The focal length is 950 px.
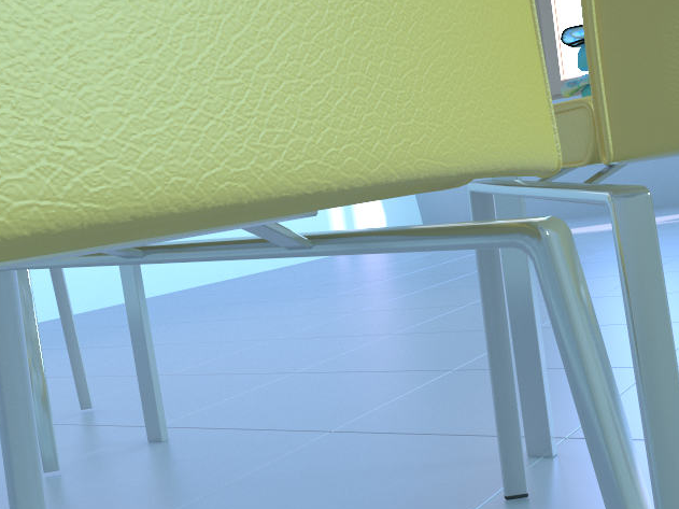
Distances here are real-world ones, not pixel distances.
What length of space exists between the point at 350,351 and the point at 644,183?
3.90 m

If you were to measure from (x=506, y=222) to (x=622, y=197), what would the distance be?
0.21 meters

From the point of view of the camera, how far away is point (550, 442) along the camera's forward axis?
110cm

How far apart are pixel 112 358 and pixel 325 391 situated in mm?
994

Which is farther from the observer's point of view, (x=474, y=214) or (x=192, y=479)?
(x=192, y=479)

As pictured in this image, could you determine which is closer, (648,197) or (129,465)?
(648,197)

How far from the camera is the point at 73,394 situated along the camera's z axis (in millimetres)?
2014

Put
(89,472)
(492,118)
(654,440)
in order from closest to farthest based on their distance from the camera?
(492,118) < (654,440) < (89,472)

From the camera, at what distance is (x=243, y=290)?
13.3ft

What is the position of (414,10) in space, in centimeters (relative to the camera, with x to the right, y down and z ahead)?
(2, -7, 26)

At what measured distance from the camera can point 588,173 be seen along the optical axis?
18.6 feet

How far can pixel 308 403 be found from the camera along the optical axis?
1.59 metres

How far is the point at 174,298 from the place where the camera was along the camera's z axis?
4118mm

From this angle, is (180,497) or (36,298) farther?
(36,298)

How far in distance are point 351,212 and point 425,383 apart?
410 centimetres

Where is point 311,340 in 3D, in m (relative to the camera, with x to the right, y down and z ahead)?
(-0.07, 0.21, 2.30)

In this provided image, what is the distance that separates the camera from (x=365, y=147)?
0.23 m

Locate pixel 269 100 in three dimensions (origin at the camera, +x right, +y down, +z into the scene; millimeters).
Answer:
(-15, -32, 202)

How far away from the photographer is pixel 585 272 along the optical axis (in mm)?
2879

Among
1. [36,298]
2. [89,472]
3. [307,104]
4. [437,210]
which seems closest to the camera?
[307,104]

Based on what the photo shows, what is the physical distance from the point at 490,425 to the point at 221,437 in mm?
413

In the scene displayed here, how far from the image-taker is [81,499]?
1202 millimetres

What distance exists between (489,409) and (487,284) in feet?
1.56
